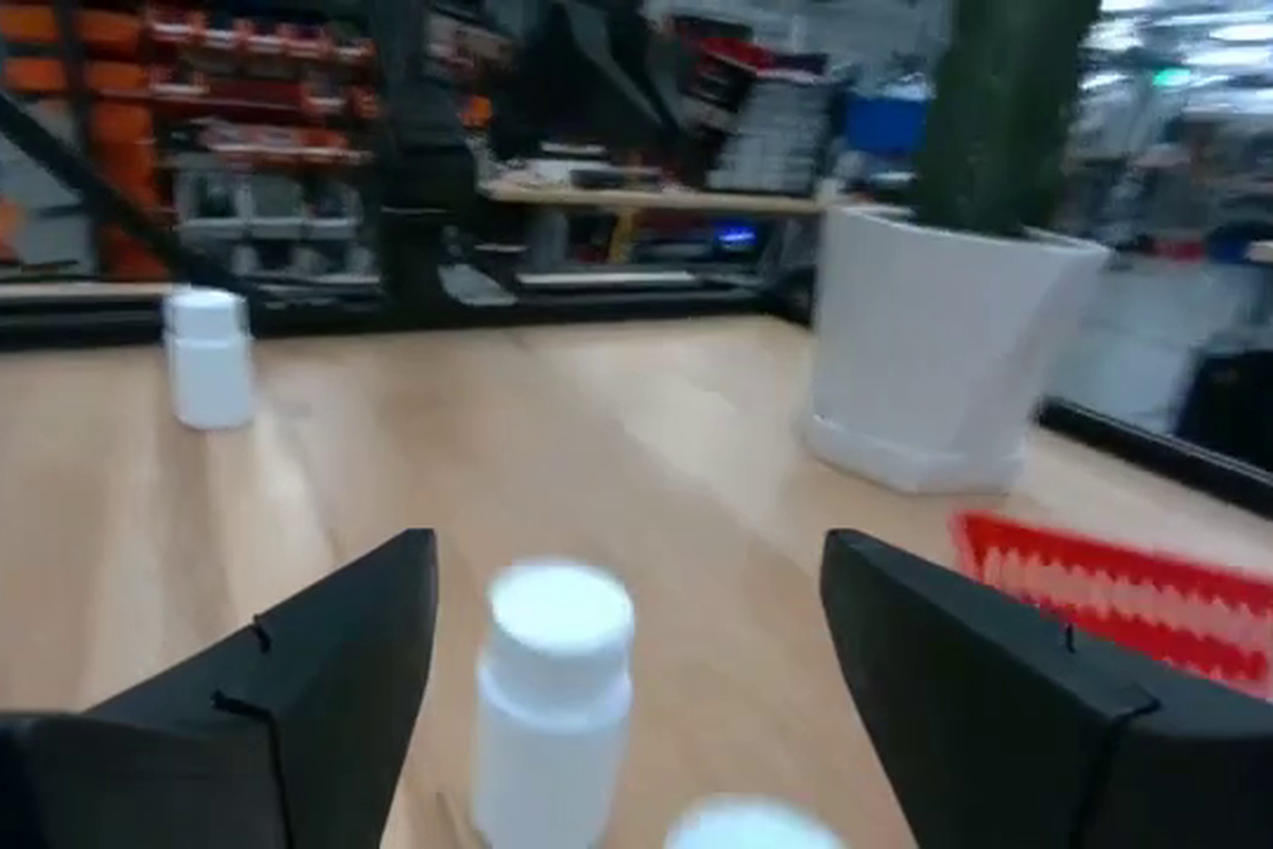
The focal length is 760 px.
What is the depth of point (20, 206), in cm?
213.5
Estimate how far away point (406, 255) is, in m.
0.602
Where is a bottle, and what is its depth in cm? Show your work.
Position in the image: (552, 668)
Edge pixels: (478, 702), (629, 707)
Apparent span = √((629 − 478)² + (707 − 702)²) = 151 px
Real span ≈ 3.7 cm
Depth = focal length × real span / apparent span = 760 × 3.7 / 151 = 18.6 cm
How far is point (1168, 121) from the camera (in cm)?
295.5
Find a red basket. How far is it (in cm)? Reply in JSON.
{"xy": [1205, 616], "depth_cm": 26.1}
